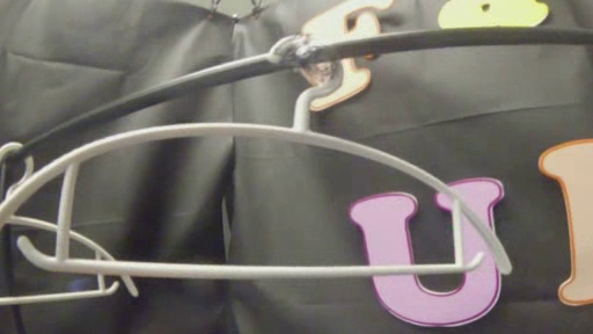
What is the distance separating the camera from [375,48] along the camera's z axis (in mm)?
262

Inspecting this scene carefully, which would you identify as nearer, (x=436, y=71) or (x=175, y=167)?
(x=436, y=71)

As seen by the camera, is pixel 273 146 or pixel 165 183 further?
pixel 273 146

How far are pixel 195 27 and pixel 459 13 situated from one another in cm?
73.0

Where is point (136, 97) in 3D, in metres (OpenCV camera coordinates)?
(-0.144, -0.071, 0.296)

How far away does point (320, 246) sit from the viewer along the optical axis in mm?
750

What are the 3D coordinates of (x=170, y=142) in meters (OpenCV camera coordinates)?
(-0.296, -0.074, 0.826)

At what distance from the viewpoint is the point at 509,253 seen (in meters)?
0.52

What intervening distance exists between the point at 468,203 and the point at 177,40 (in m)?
0.89

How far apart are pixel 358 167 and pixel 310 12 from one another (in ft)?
1.84

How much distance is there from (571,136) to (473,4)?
16.03 inches

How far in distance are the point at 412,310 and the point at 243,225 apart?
1.531ft

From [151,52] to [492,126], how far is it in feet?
2.77

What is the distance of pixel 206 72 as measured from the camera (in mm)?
287

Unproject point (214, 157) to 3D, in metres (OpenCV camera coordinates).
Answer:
(-0.199, -0.032, 0.883)

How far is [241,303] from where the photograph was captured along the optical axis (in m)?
0.84

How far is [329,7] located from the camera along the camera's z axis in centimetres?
93.7

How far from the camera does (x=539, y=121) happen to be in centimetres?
53.1

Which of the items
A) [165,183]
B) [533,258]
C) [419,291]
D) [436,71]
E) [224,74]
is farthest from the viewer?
[165,183]

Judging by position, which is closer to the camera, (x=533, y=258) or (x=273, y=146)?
(x=533, y=258)

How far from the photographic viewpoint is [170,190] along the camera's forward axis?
2.635ft

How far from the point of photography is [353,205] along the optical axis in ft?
2.38

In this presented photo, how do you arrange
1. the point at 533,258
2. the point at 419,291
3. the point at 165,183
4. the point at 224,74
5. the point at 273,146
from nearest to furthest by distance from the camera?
1. the point at 224,74
2. the point at 533,258
3. the point at 419,291
4. the point at 165,183
5. the point at 273,146
